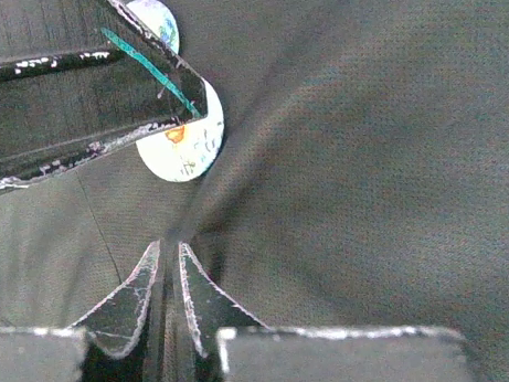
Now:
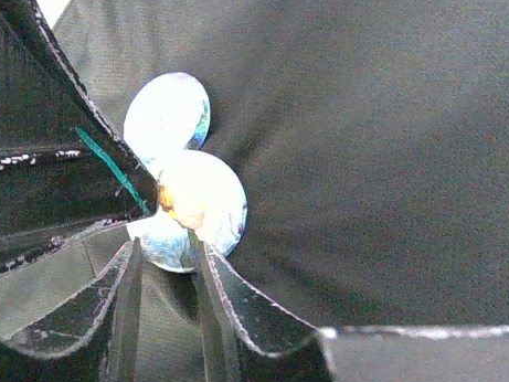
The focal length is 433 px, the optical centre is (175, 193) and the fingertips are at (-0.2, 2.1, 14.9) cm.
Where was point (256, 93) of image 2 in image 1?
[217, 15]
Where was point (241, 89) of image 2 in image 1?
[202, 12]
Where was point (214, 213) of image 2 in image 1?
[193, 129]
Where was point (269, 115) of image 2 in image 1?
[231, 31]
